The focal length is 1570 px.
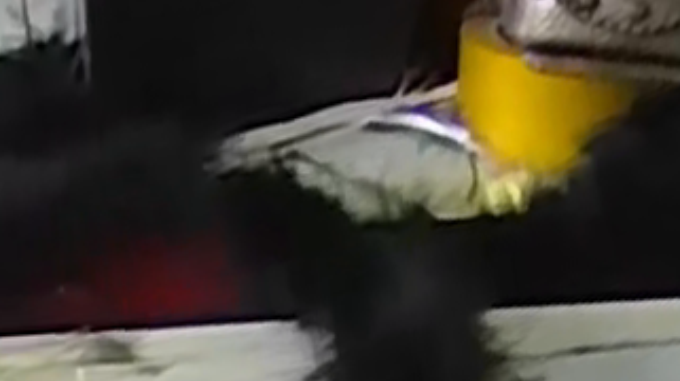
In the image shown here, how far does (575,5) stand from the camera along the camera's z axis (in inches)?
28.11

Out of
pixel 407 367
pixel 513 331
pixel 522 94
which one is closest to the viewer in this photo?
pixel 407 367

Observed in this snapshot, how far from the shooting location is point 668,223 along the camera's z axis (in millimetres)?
662

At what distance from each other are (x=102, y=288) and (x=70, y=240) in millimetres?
51

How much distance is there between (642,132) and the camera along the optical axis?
704mm

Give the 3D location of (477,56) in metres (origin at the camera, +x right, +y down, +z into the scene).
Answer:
(0.068, -0.067, 0.787)

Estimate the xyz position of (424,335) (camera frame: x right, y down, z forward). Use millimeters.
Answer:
(30, 52, 567)

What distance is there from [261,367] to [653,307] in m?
0.167

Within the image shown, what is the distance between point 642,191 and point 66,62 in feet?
1.049

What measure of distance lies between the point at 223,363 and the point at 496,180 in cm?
21.8

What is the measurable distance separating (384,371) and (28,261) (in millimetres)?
209

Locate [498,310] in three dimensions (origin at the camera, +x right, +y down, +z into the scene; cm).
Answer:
(6.1, 4.6, 61.1)

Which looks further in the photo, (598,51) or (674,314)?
(598,51)

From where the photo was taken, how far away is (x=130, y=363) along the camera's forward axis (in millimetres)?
574

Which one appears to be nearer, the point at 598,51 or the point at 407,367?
the point at 407,367

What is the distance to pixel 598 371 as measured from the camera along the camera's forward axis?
0.593m

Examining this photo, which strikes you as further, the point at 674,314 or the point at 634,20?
the point at 634,20

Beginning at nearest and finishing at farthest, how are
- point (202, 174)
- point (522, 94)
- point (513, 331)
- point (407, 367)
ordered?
point (407, 367), point (513, 331), point (202, 174), point (522, 94)

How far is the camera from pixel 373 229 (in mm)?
673

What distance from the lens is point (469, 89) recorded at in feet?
2.580

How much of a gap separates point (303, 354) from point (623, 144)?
20.9cm

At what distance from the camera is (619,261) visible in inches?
25.44

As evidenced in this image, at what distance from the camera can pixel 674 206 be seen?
66.7cm
